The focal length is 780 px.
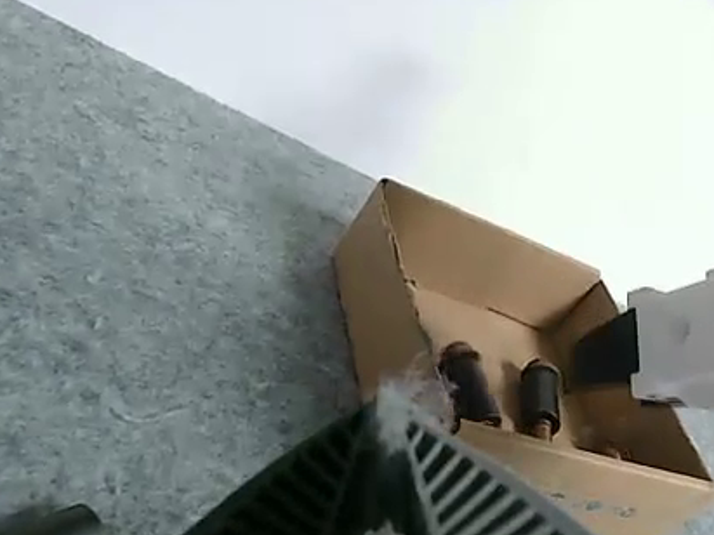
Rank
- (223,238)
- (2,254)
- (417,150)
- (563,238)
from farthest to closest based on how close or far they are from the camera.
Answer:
1. (563,238)
2. (417,150)
3. (223,238)
4. (2,254)

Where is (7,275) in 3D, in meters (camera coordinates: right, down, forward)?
(-0.117, 0.003, 0.277)

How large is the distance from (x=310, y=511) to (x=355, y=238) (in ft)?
0.912

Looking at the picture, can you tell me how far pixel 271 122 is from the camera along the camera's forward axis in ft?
1.543

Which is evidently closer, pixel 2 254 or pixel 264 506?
pixel 264 506

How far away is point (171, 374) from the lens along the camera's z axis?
283 mm

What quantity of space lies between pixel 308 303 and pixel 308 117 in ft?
0.499

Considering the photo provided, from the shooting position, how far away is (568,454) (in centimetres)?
28.5

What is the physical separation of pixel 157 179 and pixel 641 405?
0.259 meters

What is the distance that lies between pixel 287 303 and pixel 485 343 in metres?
0.121

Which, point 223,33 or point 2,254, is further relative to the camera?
point 223,33

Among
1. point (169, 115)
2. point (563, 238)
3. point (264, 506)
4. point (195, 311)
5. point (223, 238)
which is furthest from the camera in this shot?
point (563, 238)

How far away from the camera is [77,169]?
341 millimetres

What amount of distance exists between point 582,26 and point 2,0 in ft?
0.997

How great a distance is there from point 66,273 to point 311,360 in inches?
3.89

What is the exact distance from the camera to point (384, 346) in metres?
0.321

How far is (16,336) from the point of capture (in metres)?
0.260

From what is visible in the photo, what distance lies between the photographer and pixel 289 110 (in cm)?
46.7

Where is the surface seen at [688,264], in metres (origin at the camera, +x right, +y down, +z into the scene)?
(0.248, -0.002, 0.568)

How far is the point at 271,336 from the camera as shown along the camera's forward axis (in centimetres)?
32.8

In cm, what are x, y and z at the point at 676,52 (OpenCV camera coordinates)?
(19.3, -13.0, 46.7)

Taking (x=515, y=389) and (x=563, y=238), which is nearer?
(x=515, y=389)

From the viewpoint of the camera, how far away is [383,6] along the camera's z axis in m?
0.434
